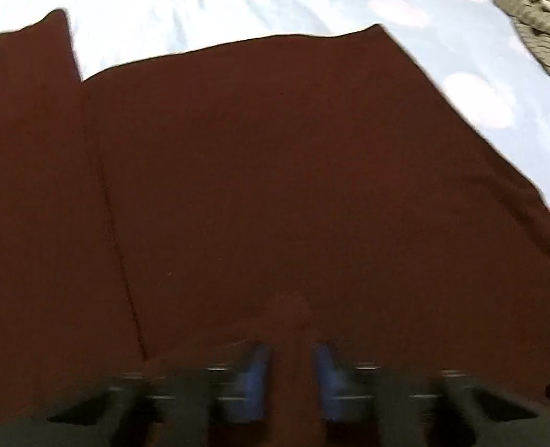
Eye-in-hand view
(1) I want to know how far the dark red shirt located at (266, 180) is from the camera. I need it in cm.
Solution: 22.7 centimeters
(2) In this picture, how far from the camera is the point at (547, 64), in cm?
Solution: 34.5 centimeters
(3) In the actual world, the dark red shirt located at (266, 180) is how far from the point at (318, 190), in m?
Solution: 0.030 meters
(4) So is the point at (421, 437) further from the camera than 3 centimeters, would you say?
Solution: Yes
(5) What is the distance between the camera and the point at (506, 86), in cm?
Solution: 32.0 centimeters
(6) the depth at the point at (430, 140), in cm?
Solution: 25.6 centimeters
